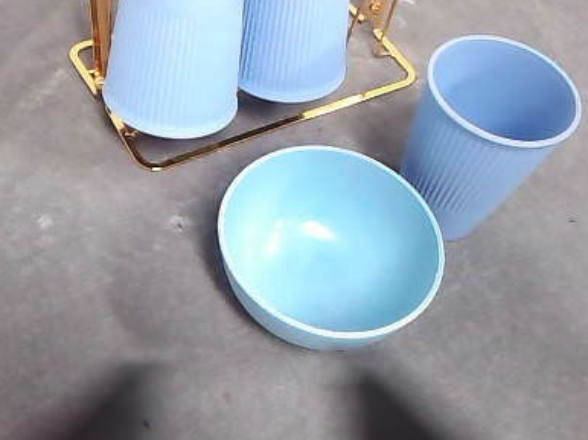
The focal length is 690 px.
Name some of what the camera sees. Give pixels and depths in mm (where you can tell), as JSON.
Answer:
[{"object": "cup", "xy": [492, 133]}, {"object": "bowl", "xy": [329, 244], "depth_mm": 413}]

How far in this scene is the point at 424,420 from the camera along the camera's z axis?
9.4 cm

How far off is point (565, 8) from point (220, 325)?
1.467ft

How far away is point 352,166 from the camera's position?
404mm

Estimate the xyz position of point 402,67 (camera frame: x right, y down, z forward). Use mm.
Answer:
(85, -119, 543)

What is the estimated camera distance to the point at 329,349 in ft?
1.164

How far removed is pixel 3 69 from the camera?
0.468 m

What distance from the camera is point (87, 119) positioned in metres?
0.456

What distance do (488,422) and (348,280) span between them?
0.343ft

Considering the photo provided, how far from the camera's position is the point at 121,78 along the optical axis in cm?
38.7

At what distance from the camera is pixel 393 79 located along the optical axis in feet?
1.749

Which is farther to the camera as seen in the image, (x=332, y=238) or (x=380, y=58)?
(x=380, y=58)

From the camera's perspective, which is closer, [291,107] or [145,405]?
[145,405]

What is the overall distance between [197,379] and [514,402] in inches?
6.85

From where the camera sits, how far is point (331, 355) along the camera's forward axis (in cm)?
38.8

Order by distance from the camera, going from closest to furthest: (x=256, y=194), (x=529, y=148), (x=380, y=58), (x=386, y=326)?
(x=386, y=326) → (x=529, y=148) → (x=256, y=194) → (x=380, y=58)

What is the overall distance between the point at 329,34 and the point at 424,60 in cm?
16.1

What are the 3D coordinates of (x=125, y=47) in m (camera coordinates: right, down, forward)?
(-0.093, -0.095, 0.375)
